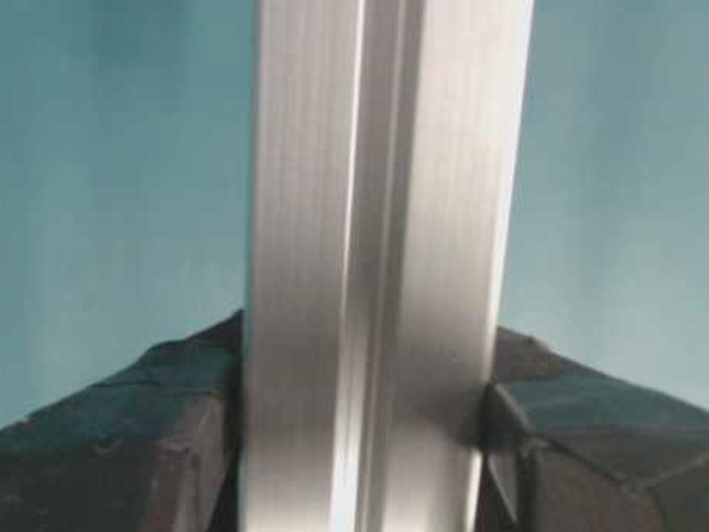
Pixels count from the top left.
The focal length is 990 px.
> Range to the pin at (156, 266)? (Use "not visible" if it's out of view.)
not visible
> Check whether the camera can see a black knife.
No.
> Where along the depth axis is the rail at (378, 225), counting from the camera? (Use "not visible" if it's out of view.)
Around 11.8 cm.
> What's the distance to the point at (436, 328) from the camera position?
Around 11.8 cm.
